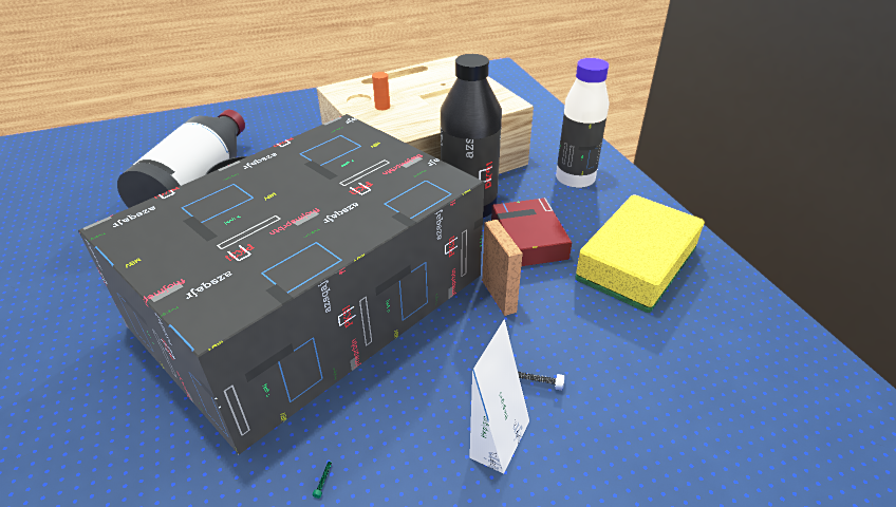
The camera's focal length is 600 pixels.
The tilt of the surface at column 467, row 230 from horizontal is 90 deg.
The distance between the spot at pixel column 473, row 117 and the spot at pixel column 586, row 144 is 14.5 cm.
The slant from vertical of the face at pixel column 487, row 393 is 15 deg.
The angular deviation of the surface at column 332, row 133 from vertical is 90 deg.
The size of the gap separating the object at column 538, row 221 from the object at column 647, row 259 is 1.7 cm.
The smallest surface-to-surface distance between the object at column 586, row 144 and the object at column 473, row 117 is 8.0 cm.
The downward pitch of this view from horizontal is 40 deg.
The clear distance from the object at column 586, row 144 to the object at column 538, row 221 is 6.3 cm.
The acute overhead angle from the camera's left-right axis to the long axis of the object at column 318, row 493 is 78 deg.
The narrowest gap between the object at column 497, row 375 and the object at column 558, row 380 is 2.6 cm.
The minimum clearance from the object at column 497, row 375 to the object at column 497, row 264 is 9.1 cm.
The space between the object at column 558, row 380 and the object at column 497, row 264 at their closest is 6.1 cm.
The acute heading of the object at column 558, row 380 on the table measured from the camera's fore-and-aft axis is 76 deg.
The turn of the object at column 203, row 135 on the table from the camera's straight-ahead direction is 14 deg.
